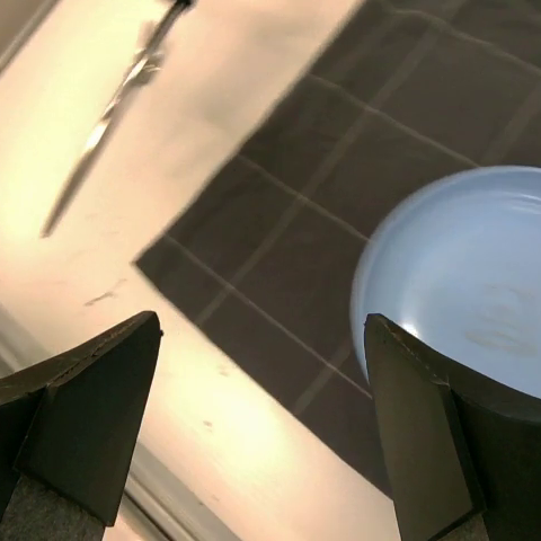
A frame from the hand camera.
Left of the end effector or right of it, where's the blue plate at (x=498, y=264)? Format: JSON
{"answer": "right"}
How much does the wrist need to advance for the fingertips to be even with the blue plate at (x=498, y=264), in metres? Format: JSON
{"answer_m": 0.118}
